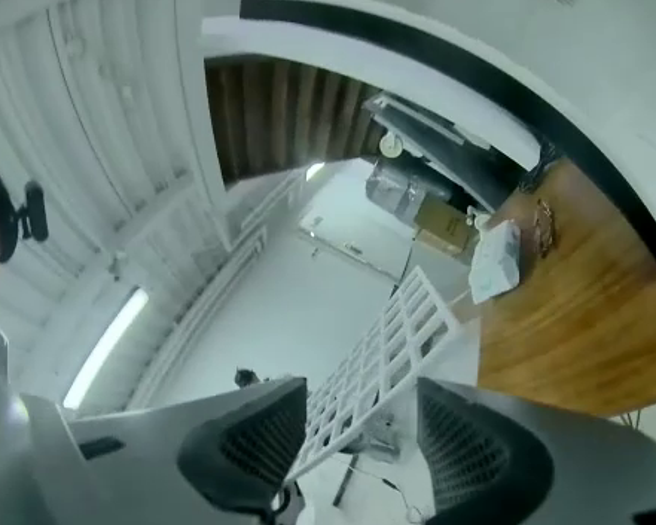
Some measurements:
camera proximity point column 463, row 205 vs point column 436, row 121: point column 436, row 121
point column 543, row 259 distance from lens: 0.32 m
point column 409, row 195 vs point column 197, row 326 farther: point column 197, row 326
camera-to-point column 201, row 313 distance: 2.71 m
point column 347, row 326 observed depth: 3.18 m
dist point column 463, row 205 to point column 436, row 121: 1.20 m
